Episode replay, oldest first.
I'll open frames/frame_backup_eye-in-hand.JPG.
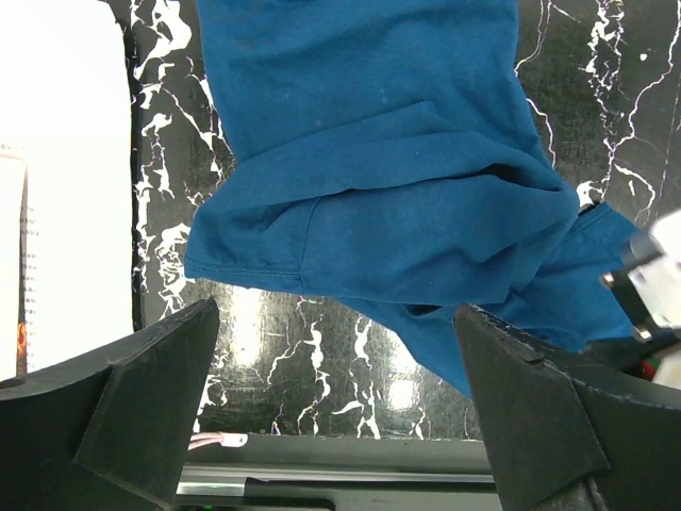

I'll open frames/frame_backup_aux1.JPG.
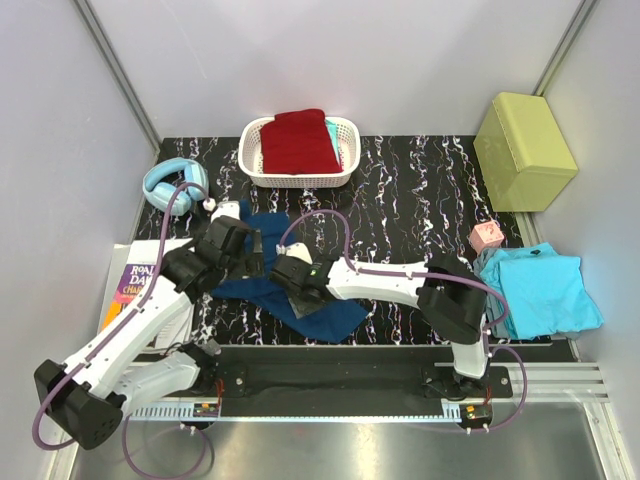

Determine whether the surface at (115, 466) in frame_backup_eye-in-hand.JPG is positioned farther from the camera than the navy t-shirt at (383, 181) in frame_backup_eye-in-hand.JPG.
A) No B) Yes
A
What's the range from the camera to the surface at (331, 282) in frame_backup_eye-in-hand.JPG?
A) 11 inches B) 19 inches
A
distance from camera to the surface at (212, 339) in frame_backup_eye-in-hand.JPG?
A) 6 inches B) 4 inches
A
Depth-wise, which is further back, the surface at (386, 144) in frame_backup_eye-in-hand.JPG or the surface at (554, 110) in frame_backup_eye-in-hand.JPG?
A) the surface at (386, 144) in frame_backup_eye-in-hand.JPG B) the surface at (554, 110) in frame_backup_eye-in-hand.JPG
B
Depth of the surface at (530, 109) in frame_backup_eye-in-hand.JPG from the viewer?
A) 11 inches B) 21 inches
A
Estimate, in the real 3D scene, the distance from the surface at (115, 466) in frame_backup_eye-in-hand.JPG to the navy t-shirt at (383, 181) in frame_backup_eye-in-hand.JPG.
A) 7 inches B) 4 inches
A
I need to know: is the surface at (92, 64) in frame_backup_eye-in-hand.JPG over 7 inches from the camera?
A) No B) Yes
B
